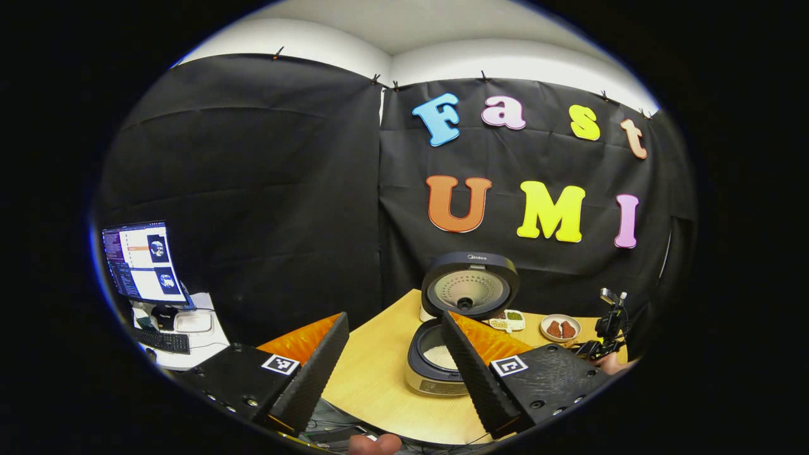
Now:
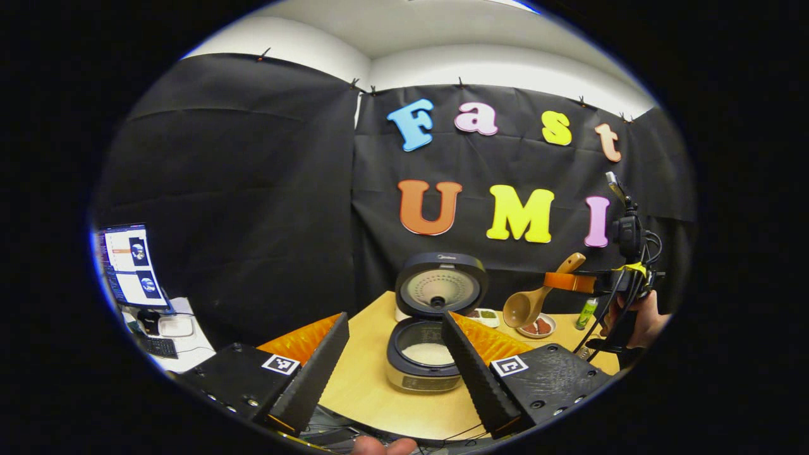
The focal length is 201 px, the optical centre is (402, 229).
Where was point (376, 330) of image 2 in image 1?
[399, 329]
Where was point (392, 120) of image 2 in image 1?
[417, 115]
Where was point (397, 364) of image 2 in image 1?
[417, 367]
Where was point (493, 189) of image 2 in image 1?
[523, 186]
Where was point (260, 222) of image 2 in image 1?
[285, 219]
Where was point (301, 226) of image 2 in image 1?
[327, 223]
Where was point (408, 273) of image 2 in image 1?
[436, 273]
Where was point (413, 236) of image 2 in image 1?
[441, 233]
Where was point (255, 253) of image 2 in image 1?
[279, 250]
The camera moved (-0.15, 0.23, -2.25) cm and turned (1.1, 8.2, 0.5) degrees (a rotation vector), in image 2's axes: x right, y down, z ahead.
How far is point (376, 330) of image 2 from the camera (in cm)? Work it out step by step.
Match in image 1: (399, 329)
Lens distortion: too large to triangulate
Depth by eye ≈ 62.2 cm
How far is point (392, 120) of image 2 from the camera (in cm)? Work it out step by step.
Match in image 1: (417, 115)
Lens distortion: too large to triangulate
Depth by eye ≈ 97.8 cm
